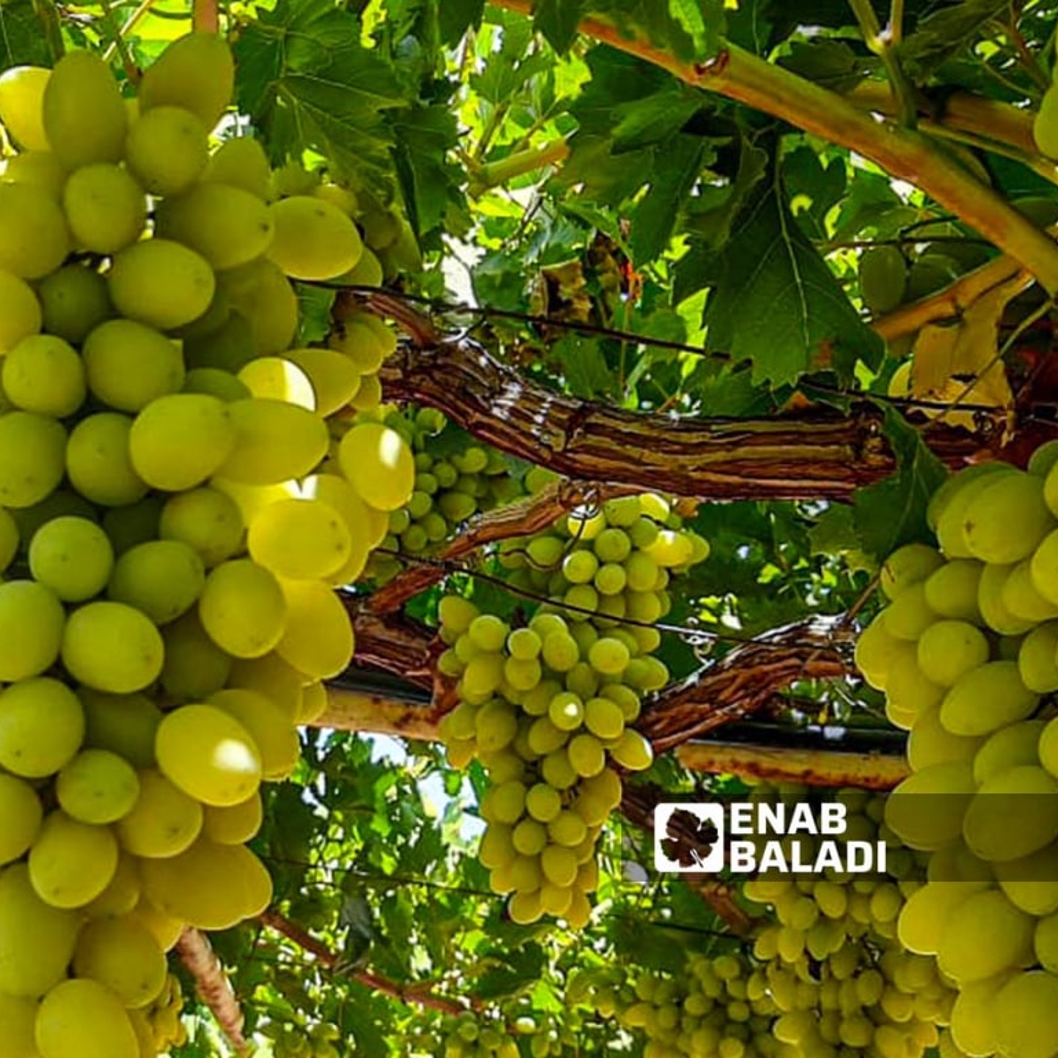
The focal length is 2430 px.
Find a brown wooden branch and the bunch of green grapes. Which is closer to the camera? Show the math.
Brown wooden branch: pixel (650, 434), depth ~ 129.0 cm
Bunch of green grapes: pixel (562, 697), depth ~ 154.0 cm
Depths: 129.0 < 154.0
Answer: brown wooden branch
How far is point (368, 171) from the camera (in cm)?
106.5
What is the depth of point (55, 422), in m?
0.811
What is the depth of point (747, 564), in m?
1.911
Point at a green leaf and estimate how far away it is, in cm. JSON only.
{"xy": [780, 296], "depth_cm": 115.4}
